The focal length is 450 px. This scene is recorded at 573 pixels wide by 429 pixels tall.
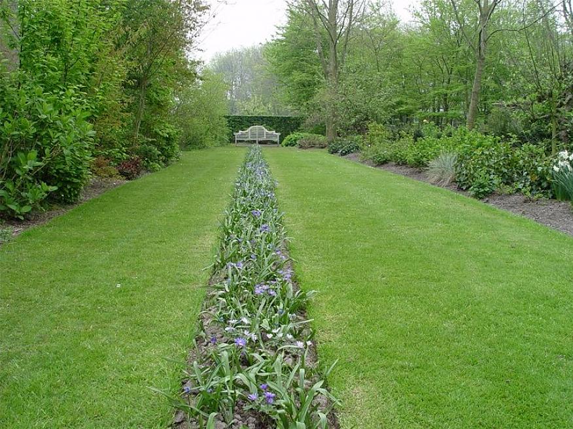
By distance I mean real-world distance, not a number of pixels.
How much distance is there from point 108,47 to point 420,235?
18.0ft

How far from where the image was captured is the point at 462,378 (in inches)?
87.0

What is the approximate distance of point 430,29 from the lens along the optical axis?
20.2 metres

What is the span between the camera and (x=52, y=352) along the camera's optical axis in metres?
2.40

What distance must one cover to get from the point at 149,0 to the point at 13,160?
648 centimetres

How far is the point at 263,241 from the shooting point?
357cm

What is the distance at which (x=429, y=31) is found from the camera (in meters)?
21.3

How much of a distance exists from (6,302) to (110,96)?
17.5 ft

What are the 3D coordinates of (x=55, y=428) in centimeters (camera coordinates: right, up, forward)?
(-94, -87, 183)

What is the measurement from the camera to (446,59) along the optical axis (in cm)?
2073

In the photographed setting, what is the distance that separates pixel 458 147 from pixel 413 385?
754cm

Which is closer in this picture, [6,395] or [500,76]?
[6,395]

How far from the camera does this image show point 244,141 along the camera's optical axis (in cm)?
2599

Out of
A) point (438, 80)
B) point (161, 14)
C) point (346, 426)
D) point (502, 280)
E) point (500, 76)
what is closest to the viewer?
point (346, 426)

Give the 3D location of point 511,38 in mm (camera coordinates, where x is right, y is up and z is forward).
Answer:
(5028, 3952, 10036)

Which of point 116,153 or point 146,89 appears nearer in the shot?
point 116,153

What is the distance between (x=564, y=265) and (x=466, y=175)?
4238mm

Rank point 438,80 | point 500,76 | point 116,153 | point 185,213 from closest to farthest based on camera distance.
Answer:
1. point 185,213
2. point 116,153
3. point 500,76
4. point 438,80

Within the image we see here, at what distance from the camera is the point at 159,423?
1877 mm

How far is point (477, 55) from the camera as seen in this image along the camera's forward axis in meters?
10.3

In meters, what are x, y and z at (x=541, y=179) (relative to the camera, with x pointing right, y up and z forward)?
(3.83, 0.53, 6.75)

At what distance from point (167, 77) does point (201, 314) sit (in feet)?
30.5

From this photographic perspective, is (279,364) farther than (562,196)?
No
